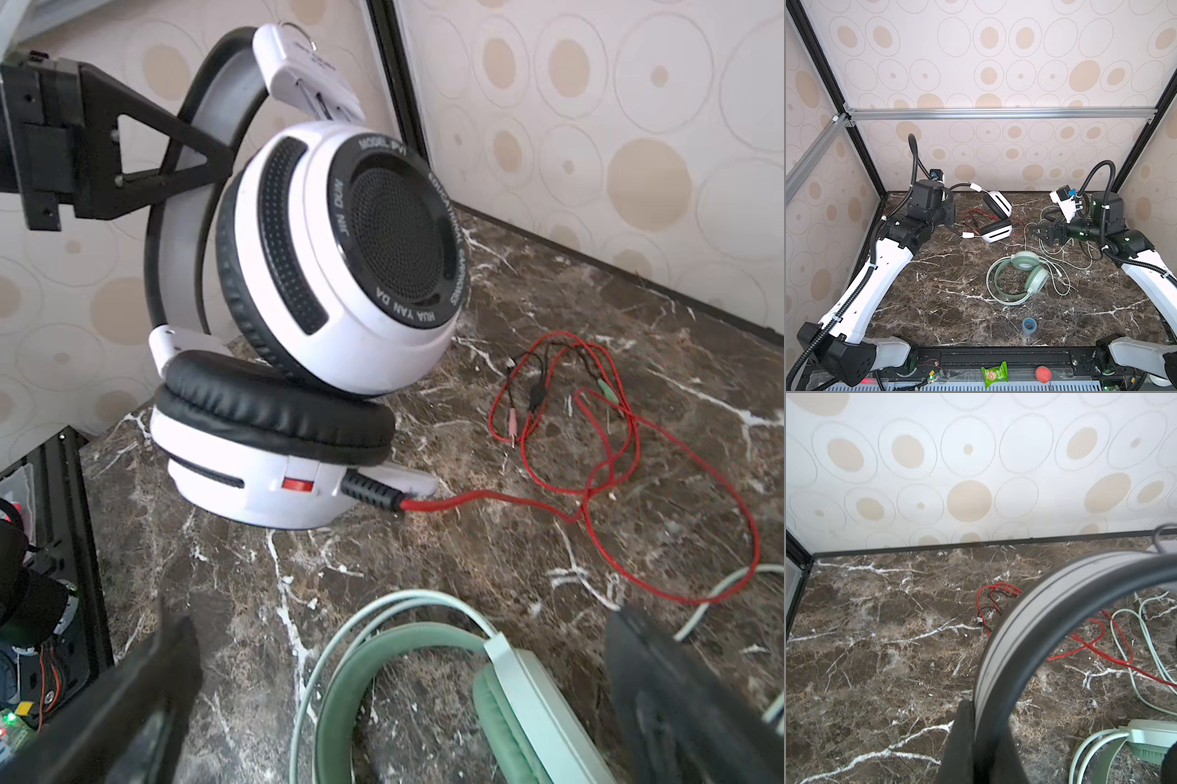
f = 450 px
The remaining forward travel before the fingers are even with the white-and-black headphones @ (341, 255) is 0.09 meters.
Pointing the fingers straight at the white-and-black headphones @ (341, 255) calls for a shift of 0.02 meters left and 0.05 meters up.
